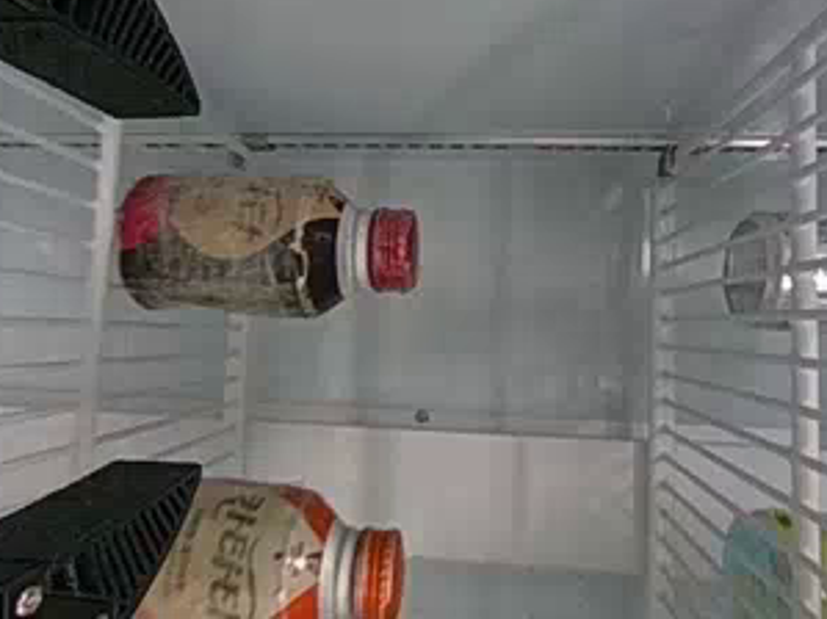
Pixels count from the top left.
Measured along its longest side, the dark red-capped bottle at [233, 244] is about 13 cm.
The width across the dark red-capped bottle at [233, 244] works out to 6 cm.
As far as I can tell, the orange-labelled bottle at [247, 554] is 24 cm from the camera.
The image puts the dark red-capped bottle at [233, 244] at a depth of 25 cm.
